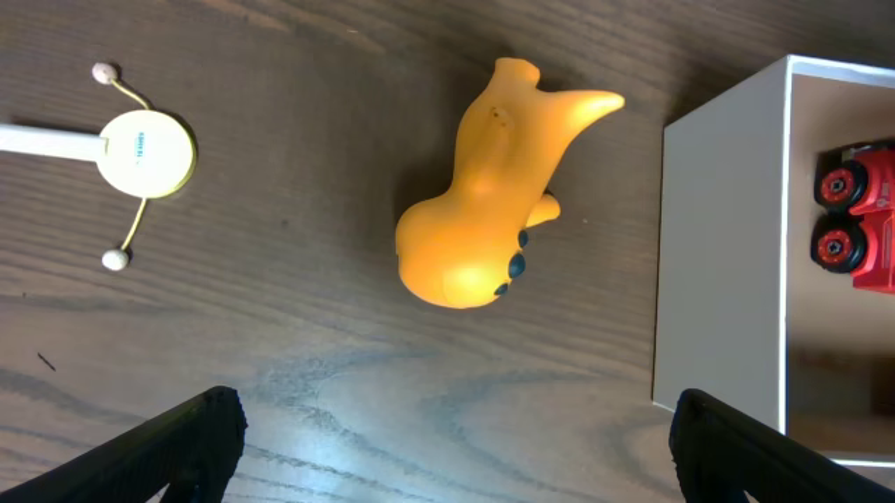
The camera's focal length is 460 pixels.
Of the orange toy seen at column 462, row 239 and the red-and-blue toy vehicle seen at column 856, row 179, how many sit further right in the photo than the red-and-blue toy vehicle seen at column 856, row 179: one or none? none
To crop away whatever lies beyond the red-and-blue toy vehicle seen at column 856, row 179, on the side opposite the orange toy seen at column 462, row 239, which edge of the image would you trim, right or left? right
